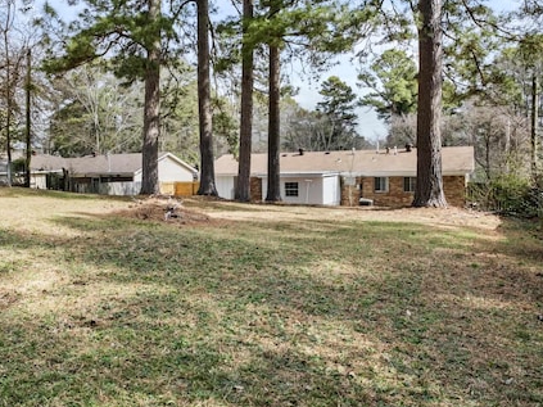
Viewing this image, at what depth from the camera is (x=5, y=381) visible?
2215mm

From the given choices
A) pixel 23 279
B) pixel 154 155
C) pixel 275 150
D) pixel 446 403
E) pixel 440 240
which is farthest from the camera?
pixel 275 150

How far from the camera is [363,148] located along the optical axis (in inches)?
1590

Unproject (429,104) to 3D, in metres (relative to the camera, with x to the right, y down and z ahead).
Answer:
(3.61, -2.31, 10.39)

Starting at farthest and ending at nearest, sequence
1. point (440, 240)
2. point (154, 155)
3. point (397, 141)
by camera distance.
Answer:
1. point (397, 141)
2. point (154, 155)
3. point (440, 240)

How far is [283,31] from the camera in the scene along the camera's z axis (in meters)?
10.8

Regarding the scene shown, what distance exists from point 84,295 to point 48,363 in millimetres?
1131

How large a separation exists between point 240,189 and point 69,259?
981 centimetres

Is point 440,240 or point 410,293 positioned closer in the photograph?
point 410,293

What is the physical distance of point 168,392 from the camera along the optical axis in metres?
2.27

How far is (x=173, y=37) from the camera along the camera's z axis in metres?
12.6

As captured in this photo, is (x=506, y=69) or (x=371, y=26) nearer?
(x=371, y=26)

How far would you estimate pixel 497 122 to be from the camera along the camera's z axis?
23.9m

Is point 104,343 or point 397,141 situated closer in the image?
point 104,343

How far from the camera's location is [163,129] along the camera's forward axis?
2939 cm

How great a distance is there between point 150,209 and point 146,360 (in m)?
5.67

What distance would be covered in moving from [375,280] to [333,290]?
0.61m

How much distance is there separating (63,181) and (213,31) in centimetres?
1269

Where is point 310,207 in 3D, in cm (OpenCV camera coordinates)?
(104, 9, 1236)

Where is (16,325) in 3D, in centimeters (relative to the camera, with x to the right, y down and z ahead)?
(-179, 86, 286)

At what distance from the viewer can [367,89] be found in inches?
1425

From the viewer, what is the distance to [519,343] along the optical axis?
10.4ft

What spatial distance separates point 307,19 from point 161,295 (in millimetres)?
8574
